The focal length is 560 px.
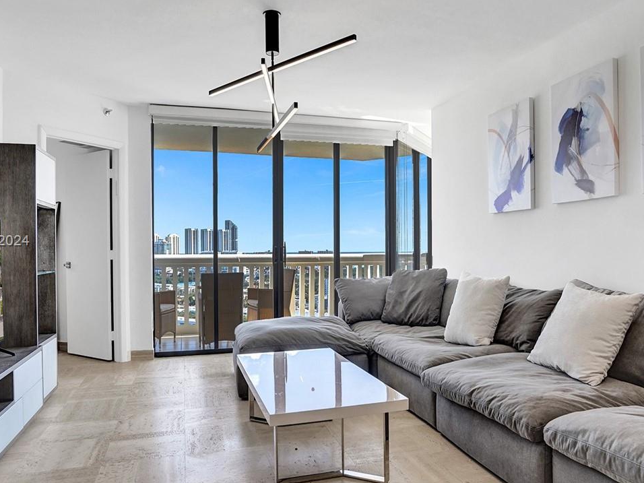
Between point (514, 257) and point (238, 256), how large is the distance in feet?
9.89

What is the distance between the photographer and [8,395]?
3277mm

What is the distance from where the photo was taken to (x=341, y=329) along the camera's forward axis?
4.34 metres

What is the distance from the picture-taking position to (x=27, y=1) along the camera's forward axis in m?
3.21

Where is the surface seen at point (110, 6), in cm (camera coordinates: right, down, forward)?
(-121, -135, 327)

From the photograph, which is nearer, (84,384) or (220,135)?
(84,384)

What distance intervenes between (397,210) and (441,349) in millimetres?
3198

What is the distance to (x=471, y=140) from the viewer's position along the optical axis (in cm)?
487

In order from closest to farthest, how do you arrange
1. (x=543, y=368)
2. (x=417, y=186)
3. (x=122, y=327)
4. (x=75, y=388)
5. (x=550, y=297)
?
(x=543, y=368) → (x=550, y=297) → (x=75, y=388) → (x=122, y=327) → (x=417, y=186)

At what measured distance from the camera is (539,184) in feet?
12.8

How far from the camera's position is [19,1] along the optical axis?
3210mm

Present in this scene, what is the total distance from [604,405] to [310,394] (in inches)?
52.3

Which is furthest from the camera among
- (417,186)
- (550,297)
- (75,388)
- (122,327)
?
(417,186)

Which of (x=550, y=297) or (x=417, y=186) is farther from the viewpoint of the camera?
(x=417, y=186)

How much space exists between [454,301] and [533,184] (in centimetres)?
104

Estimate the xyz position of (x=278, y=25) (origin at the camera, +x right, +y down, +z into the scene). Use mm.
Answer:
(-259, -1319, 3430)

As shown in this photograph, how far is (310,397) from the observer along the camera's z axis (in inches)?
103

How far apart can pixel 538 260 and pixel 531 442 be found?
1.90 meters

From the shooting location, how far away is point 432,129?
5694 millimetres

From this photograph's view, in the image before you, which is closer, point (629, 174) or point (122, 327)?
point (629, 174)

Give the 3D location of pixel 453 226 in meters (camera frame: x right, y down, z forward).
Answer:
(1.25, -0.15, 5.21)

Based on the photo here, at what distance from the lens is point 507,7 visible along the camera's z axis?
3.22m

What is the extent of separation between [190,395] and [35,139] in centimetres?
249
